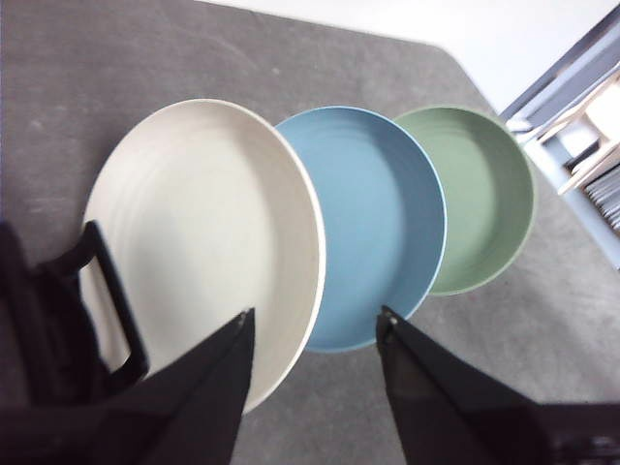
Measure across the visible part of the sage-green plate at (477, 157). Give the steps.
Real span: about 18.7 cm
Opposite edges: (455, 107), (490, 279)
Apparent span = sqrt((490 - 455)^2 + (279 - 107)^2) = 176 px
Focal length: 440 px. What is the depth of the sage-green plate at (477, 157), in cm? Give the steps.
Depth = focal length * real span / apparent span = 440 * 18.7 / 176 = 46.8 cm
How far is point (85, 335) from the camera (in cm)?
30.6
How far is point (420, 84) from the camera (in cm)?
87.7
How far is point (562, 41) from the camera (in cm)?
133.8
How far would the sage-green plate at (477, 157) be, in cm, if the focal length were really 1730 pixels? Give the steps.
Depth = focal length * real span / apparent span = 1730 * 18.7 / 176 = 183.8 cm
